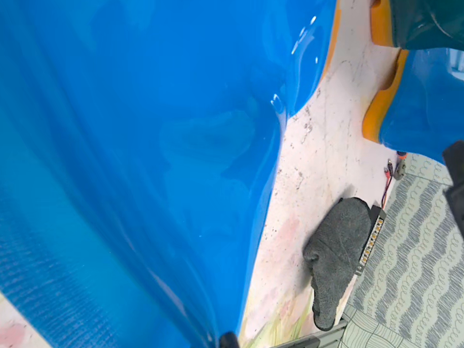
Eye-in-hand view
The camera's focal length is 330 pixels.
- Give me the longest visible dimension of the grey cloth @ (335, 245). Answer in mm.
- 165 mm.
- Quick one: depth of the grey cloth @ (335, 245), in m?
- 0.482 m.
